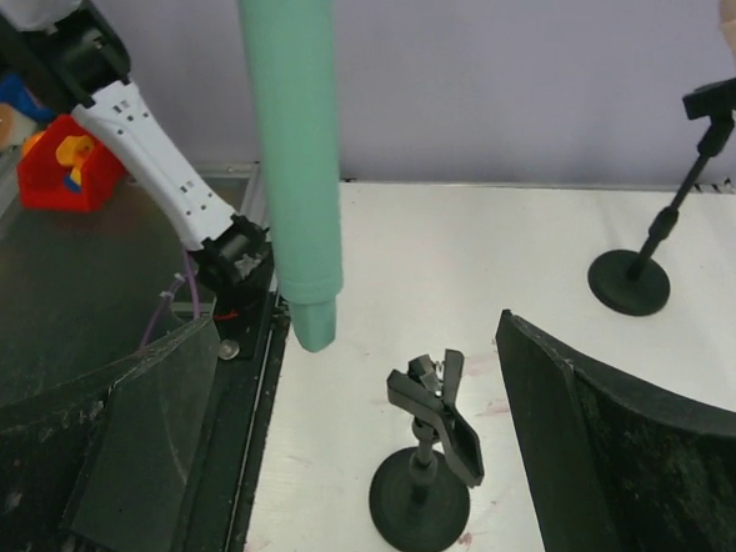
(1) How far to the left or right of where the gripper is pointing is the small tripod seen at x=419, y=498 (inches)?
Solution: Right by 2.0 inches
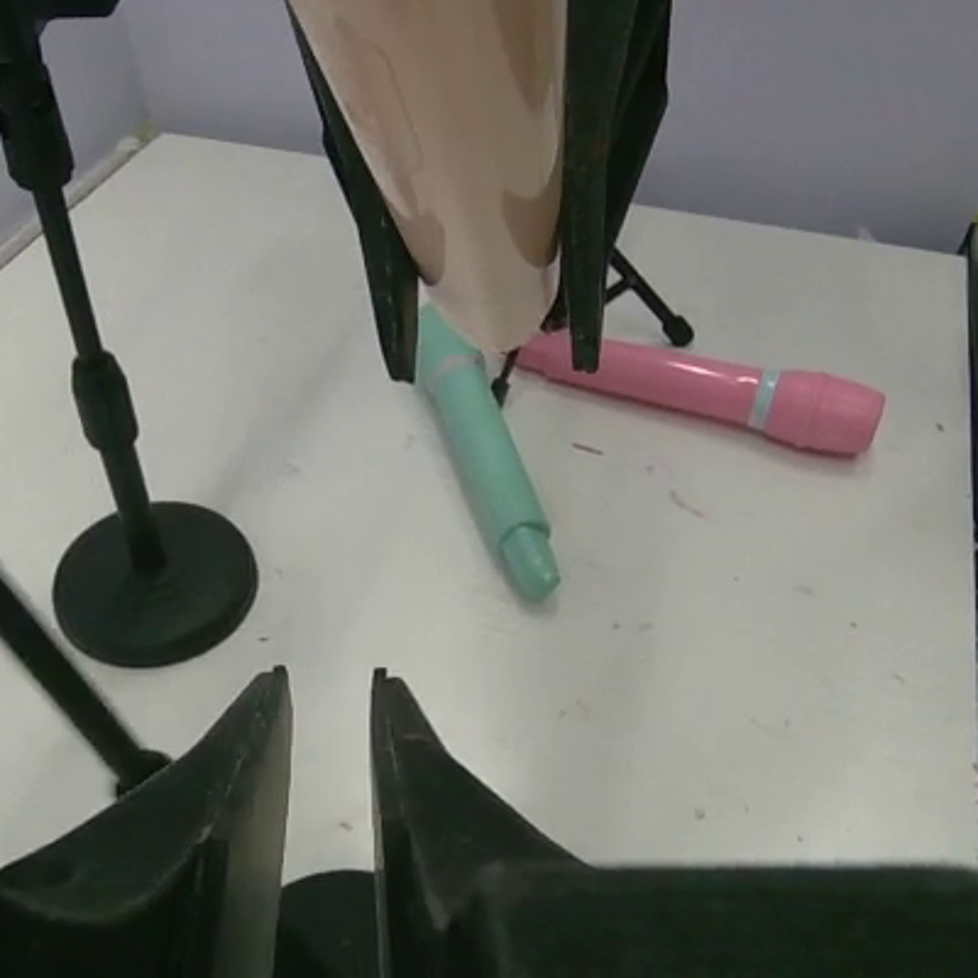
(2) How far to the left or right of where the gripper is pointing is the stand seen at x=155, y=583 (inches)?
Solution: Left by 4.2 inches
